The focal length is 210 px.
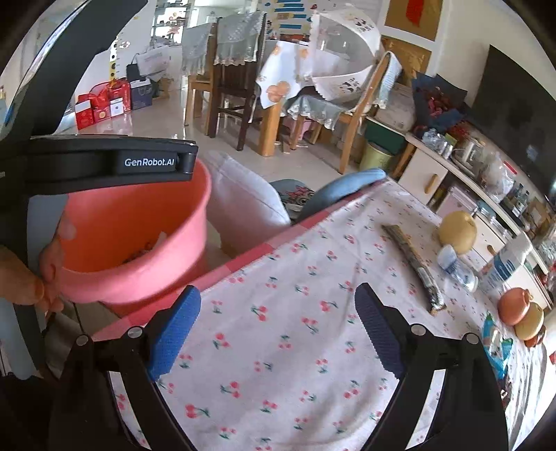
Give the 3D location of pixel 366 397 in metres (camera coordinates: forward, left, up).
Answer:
(0.133, -0.076, -0.148)

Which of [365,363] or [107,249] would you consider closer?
[365,363]

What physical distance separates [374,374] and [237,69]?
146.9cm

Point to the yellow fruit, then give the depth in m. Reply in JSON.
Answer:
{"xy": [457, 232], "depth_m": 0.274}

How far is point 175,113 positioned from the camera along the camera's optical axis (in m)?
1.90

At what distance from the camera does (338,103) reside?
45.20 inches

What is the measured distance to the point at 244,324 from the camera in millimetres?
170

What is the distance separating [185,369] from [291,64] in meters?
1.30

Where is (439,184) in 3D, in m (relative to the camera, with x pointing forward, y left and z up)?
(1.020, -0.975, 0.280)

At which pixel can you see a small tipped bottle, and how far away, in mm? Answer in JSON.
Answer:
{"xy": [455, 267], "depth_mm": 242}

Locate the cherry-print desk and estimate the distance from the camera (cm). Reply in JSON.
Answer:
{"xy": [278, 382], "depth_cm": 13.9}

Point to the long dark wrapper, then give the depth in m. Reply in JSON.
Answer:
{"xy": [416, 265], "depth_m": 0.246}

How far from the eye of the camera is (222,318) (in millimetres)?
169

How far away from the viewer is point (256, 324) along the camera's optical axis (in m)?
0.17

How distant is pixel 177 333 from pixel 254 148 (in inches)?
58.71

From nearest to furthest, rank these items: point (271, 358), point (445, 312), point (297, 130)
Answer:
1. point (271, 358)
2. point (445, 312)
3. point (297, 130)

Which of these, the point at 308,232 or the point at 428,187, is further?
the point at 428,187

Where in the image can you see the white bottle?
[507, 263]

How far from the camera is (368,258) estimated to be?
253 mm

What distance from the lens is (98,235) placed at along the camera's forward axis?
233mm

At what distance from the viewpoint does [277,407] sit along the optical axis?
0.403 ft

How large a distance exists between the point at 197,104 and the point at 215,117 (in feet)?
2.02

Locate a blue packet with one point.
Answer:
(495,346)
